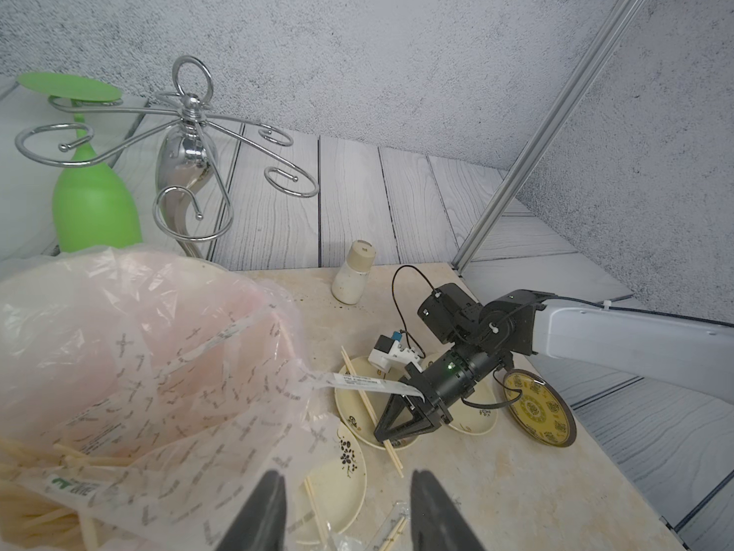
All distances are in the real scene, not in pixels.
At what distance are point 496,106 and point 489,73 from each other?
7.4 cm

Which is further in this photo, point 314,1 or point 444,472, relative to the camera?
point 444,472

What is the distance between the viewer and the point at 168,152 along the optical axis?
0.288 metres

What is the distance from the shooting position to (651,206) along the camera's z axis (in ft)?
2.159

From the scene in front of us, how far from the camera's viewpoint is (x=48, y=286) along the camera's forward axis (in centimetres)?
18.7

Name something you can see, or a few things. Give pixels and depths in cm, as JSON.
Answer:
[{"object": "liner", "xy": [22, 472], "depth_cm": 16.7}]

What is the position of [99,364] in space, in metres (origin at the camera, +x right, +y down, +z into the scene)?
(-0.174, 0.054, 0.199)

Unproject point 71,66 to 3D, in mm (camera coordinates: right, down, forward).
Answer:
(-321, -211, 345)

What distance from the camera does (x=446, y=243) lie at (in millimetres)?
885

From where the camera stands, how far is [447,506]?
77 millimetres

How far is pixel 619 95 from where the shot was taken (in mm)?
692

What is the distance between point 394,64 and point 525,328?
0.403 meters

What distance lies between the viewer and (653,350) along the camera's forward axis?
12.91 inches

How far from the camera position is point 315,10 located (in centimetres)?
42.6

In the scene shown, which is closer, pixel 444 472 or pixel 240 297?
pixel 240 297

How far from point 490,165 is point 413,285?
304mm

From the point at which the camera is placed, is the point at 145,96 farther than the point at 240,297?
Yes

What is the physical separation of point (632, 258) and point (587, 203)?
5.25 inches
